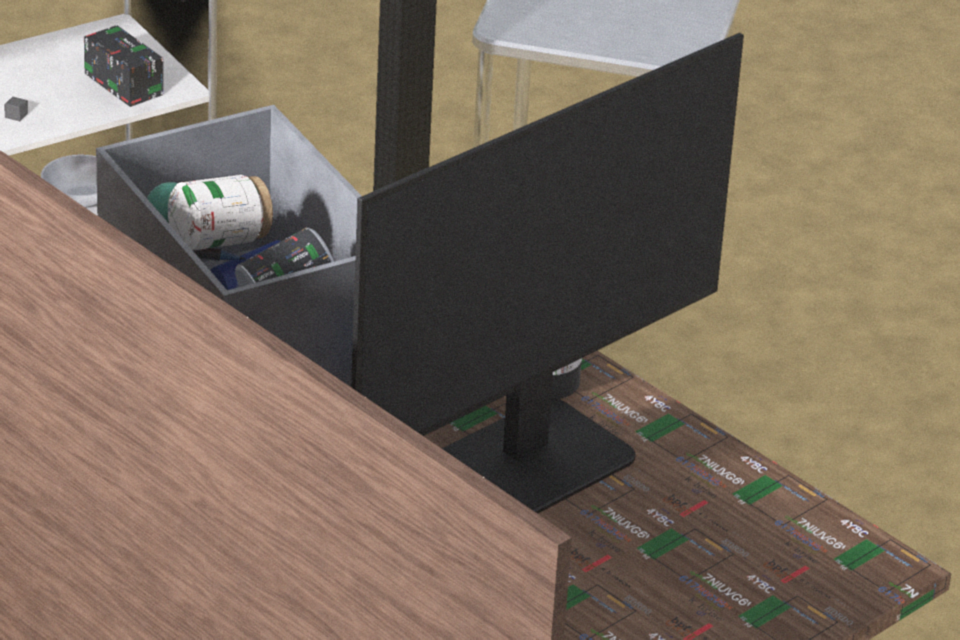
Do you know how wide the jar is, in meters?

0.09

Give me the range from the camera to the monitor. [meters]

4.23

Find the depth of the jar. [meters]

4.44

how big is the jar lengthwise
[meters]

0.13

Next, the distance between the jar @ (220, 211) and the monitor @ (544, 267). [meters]

0.47

